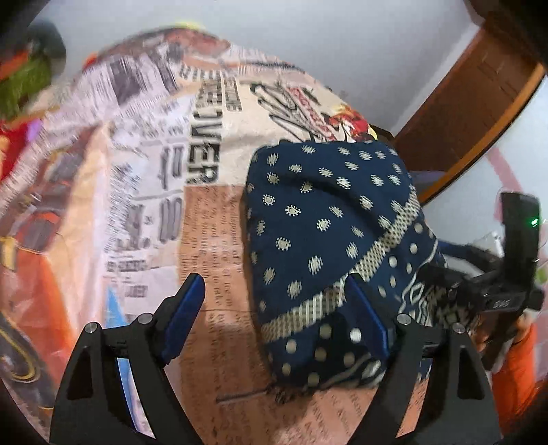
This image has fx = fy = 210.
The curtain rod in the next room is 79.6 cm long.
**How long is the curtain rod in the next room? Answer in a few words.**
79.6 cm

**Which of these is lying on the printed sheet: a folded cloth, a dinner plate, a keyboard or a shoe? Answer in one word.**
Cloth

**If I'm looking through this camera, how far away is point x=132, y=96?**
approx. 0.295 meters

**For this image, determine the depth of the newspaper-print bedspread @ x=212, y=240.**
approx. 0.220 meters

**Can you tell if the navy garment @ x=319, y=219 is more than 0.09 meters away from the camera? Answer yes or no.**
yes

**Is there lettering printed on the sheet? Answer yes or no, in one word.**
Yes

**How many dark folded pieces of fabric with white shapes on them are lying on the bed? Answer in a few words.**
Just one

